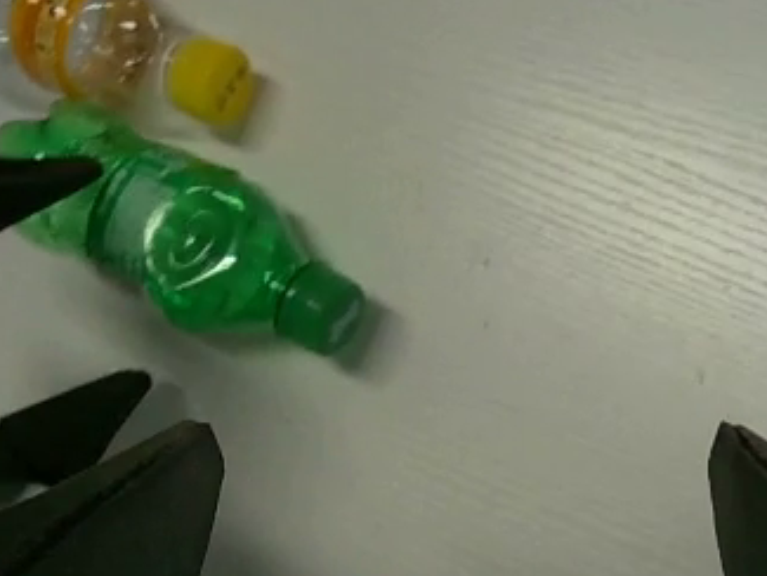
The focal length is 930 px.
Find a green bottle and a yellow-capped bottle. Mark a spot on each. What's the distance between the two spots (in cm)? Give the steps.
Green bottle: at (175, 223), depth: about 33.1 cm
Yellow-capped bottle: at (64, 20), depth: about 35.8 cm
Offset across the image: about 9.9 cm
Depth offset = 35.8 - 33.1 = 2.7 cm
Distance = sqrt(offset across the image^2 + depth offset^2) = sqrt(9.9^2 + 2.7^2) = 10.3 cm
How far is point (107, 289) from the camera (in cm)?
40.6
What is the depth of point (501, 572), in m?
0.339
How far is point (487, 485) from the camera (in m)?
0.344
